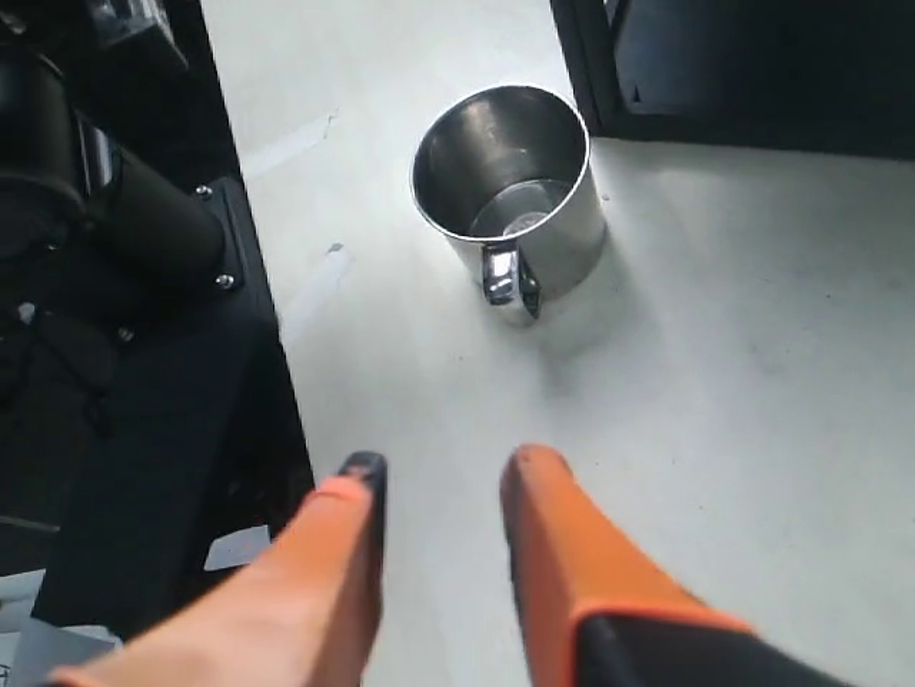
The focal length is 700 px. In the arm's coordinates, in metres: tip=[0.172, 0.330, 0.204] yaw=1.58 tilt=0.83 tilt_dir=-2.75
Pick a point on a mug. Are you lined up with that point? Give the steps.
Mug: pixel (506, 189)
Spot straight below the gripper: (631, 567)
Offset right in the picture ≈ -0.050 m
Offset up in the picture ≈ 0.198 m
Picture right, in the arm's axes = (cos(yaw), sin(yaw)) = (cos(1.58), sin(1.58)) = (-0.009, 1.000)
Picture up, in the arm's axes = (-sin(yaw), cos(yaw)) = (-1.000, -0.009)
Move = offset right * picture right + offset up * picture up = -0.050 * (-0.009, 1.000) + 0.198 * (-1.000, -0.009) = (-0.198, -0.052) m
New position = tip + move = (0.172, 0.330) + (-0.198, -0.052) = (-0.026, 0.278) m
Length of the move = sqrt((-0.198)^2 + (-0.052)^2) = 0.205 m
Lined up (within 0.02 m)? 0.205 >= 0.02, so no
